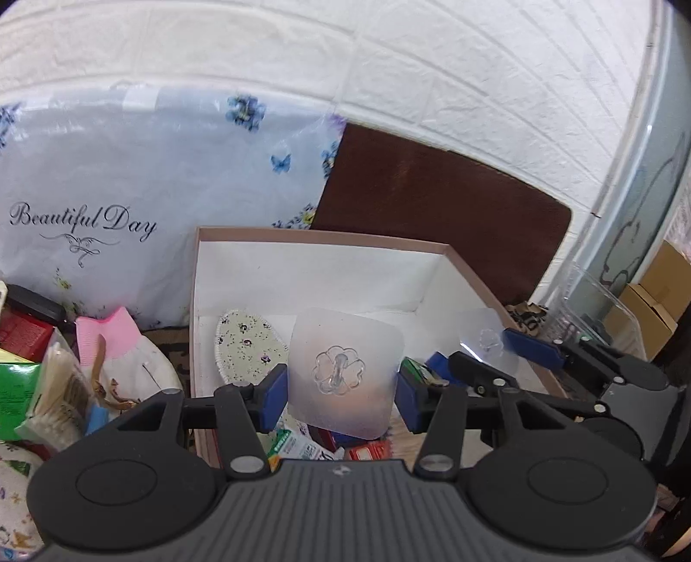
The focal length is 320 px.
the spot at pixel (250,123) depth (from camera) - 233mm
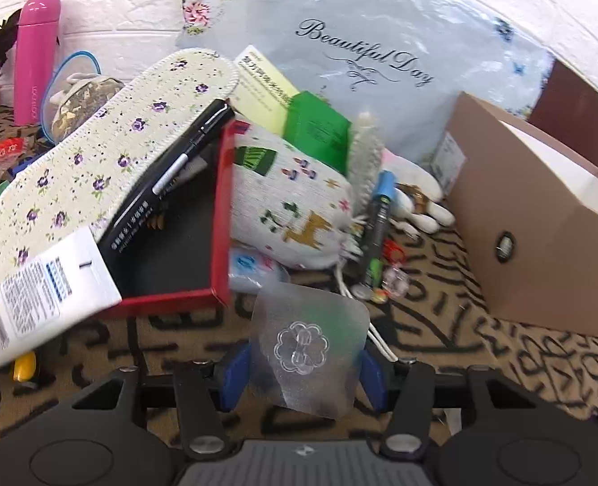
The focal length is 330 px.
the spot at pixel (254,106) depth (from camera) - 238mm
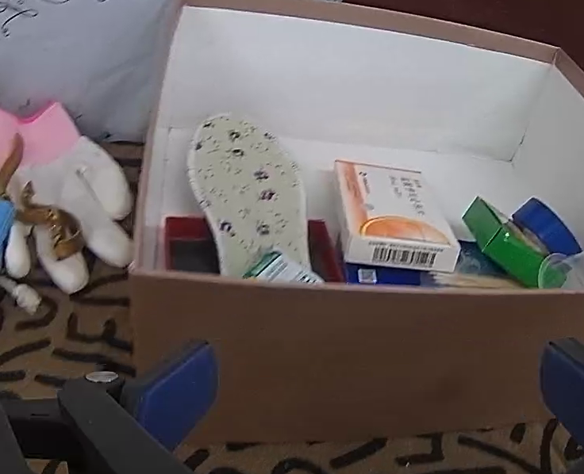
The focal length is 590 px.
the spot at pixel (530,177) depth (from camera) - 462mm
